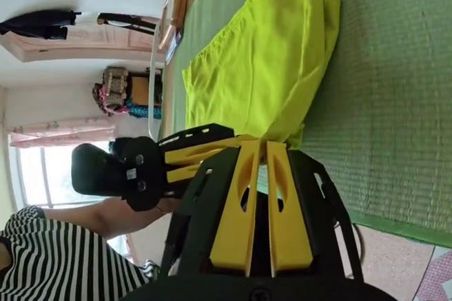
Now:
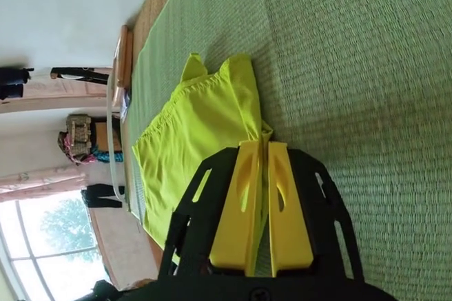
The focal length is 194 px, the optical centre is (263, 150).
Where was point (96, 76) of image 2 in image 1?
[142, 25]
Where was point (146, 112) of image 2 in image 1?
[202, 38]
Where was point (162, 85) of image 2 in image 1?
[228, 8]
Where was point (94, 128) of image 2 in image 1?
[131, 81]
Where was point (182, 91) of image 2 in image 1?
out of view
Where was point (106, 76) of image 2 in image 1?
[153, 26]
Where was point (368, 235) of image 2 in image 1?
[417, 54]
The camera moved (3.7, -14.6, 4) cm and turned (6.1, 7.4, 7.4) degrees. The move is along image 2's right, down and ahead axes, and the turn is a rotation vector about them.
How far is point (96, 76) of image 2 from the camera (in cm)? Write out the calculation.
In image 1: (142, 25)
Lens distortion: too large to triangulate
Estimated depth ≈ 89.8 cm
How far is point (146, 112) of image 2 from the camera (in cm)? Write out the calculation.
In image 1: (202, 38)
Lens distortion: too large to triangulate
Estimated depth ≈ 48.1 cm
